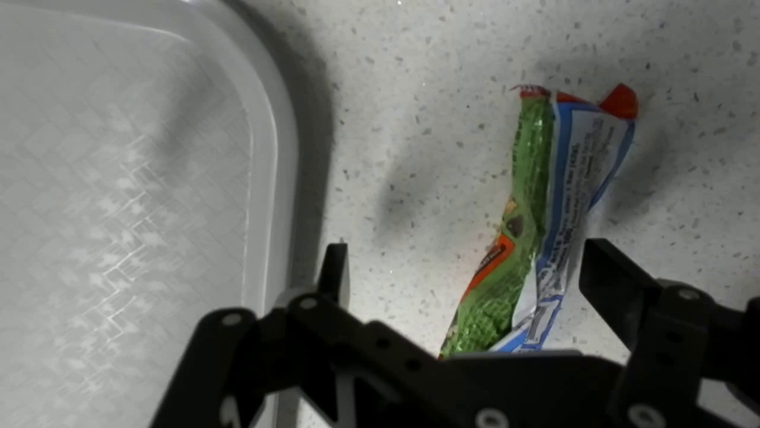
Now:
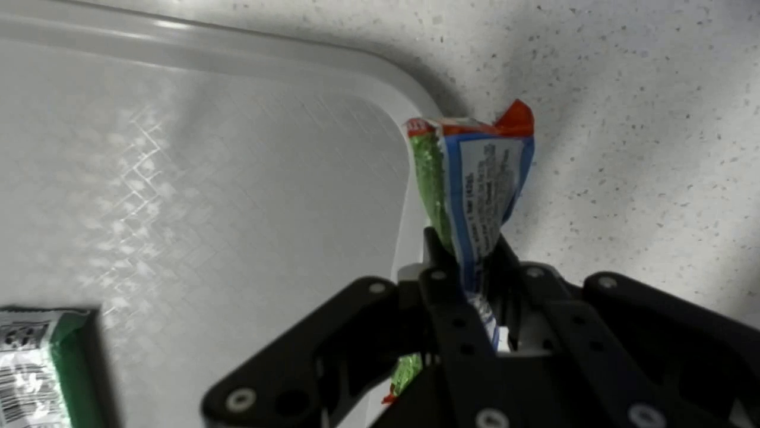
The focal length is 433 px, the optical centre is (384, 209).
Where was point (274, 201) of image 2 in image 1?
[78, 176]
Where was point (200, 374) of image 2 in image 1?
[20, 392]
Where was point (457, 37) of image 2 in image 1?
out of view
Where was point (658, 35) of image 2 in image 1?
out of view
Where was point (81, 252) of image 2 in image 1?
out of view
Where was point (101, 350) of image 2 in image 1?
out of view
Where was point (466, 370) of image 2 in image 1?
on the gripper
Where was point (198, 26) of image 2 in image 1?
out of view
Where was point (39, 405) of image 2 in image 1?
out of view
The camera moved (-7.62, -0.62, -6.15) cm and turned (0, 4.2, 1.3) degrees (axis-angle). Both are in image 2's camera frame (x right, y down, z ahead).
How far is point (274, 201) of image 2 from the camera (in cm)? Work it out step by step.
Match in image 1: (78, 176)
Lens distortion: small
Without the rotation = (78, 176) rotated by (0, -4.2, -1.3) degrees = (27, 182)
Disparity in x = 27 - 274 = -247 px
Pixels from centre = 27 - 384 = -357 px
Depth = (focal length × move right - pixels from centre × move ahead) / disparity = (433 × (-7.62) - (-357) × (-6.15)) / (-247) = (-3299.46 - 2195.55) / (-247) = -5495.01 / (-247) = 22.2 cm
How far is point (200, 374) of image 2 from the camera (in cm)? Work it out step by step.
Match in image 1: (20, 392)
Lens distortion: small
Without the rotation = (20, 392) rotated by (0, -4.2, -1.3) degrees = (-33, 414)
Disparity in x = -33 - 200 = -233 px
Pixels from centre = -33 - 384 = -417 px
Depth = (focal length × move right - pixels from centre × move ahead) / disparity = (433 × (-7.62) - (-417) × (-6.15)) / (-233) = (-3299.46 - 2564.55) / (-233) = -5864.01 / (-233) = 25.2 cm
